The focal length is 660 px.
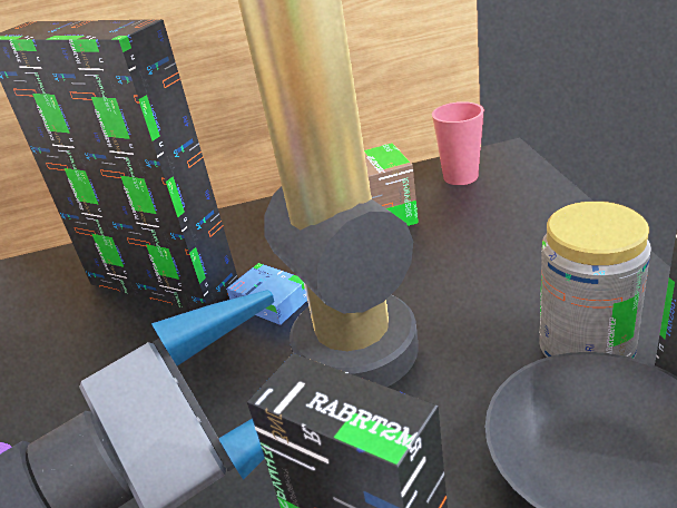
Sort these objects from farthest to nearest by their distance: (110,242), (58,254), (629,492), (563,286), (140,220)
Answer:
(58,254) → (110,242) → (140,220) → (563,286) → (629,492)

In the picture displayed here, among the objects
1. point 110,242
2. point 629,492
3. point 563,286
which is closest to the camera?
point 629,492

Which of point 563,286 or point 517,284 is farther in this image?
point 517,284

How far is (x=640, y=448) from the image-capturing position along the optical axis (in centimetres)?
50.3

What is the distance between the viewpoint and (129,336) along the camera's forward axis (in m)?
0.717

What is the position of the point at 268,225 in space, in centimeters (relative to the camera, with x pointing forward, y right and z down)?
(57.7, -6.1, -2.5)

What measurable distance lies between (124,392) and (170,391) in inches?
1.30

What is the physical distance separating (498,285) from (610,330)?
6.68 inches

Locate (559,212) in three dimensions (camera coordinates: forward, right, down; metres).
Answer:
(0.552, 0.185, -0.035)

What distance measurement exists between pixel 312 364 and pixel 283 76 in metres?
0.205

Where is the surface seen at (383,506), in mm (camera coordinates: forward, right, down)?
(331, 23, 127)

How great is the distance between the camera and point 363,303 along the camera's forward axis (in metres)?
0.549

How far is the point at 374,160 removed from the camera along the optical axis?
2.616 feet

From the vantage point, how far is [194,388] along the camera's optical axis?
0.635 meters

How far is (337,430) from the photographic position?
326mm

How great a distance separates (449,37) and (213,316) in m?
0.746

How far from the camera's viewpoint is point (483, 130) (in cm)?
258.2

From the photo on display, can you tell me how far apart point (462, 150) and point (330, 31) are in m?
0.436

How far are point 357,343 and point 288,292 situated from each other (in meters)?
0.134

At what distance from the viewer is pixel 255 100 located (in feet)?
3.447

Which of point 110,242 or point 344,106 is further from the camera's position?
point 110,242

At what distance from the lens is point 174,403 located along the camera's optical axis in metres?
0.463
